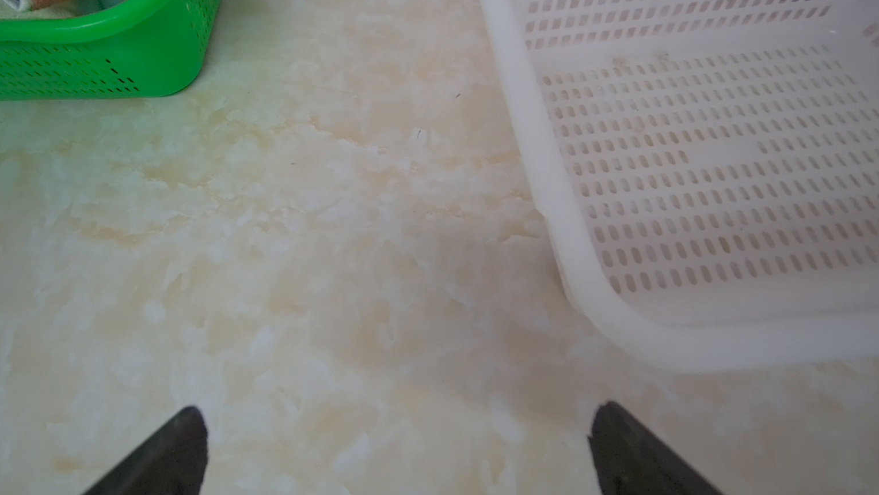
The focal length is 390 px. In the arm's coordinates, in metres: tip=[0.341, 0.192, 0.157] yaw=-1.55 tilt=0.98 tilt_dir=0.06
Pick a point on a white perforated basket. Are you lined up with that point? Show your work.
White perforated basket: at (734, 159)
Where the gripper would land if lowered vertically: (406, 433)
Error right in the image ≈ 0.235 m
Error up in the image ≈ 0.155 m
Image right, in the arm's axes = (cos(yaw), sin(yaw)) = (cos(-1.55), sin(-1.55)) = (0.021, -1.000)
Image up, in the arm's axes = (-sin(yaw), cos(yaw)) = (1.000, 0.021)
Move = error right × image right + error up × image up = 0.235 × (0.021, -1.000) + 0.155 × (1.000, 0.021) = (0.160, -0.232) m
New position = tip + move = (0.341, 0.192) + (0.160, -0.232) = (0.501, -0.040) m
Distance to move = √(0.160² + (-0.232)²) = 0.282 m
Lined up (within 0.02 m)? 0.282 ≥ 0.02, so no
